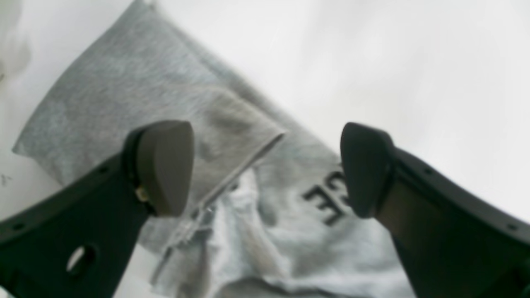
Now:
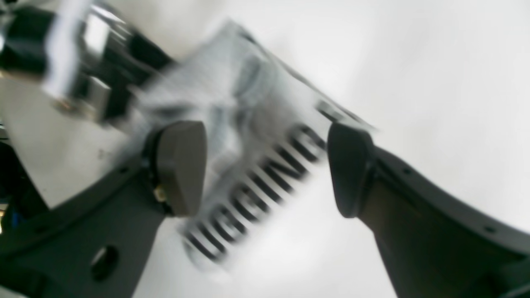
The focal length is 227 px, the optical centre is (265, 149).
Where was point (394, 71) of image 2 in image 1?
[299, 36]
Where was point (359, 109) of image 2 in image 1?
[270, 82]
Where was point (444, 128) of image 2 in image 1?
[350, 89]
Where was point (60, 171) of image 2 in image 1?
out of view
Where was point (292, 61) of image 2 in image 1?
[194, 37]
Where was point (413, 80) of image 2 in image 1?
[317, 43]
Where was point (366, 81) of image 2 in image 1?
[273, 50]
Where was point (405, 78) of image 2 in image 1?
[310, 42]
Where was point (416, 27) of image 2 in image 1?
out of view
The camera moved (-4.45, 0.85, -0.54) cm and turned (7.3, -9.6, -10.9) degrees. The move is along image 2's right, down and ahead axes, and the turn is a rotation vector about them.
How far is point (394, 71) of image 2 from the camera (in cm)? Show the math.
In image 1: (299, 36)
Lens distortion: small
Corrected for the turn = (299, 36) rotated by (-7.3, 9.6, 10.9) degrees = (355, 78)
Disparity in x = 355 - 394 = -39 px
Pixels from centre = 355 - 265 = 90 px
Depth = (focal length * move right - pixels from centre * move ahead) / disparity = (227 * (-4.45) - 90 * (-0.54)) / (-39) = (-1010.15 - (-48.6)) / (-39) = -961.55 / (-39) = 24.7 cm
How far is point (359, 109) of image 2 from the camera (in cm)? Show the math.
In image 1: (270, 82)
Lens distortion: small
Corrected for the turn = (270, 82) rotated by (-7.3, 9.6, 10.9) degrees = (318, 117)
Disparity in x = 318 - 359 = -41 px
Pixels from centre = 318 - 265 = 53 px
Depth = (focal length * move right - pixels from centre * move ahead) / disparity = (227 * (-4.45) - 53 * (-0.54)) / (-41) = (-1010.15 - (-28.62)) / (-41) = -981.53 / (-41) = 23.9 cm
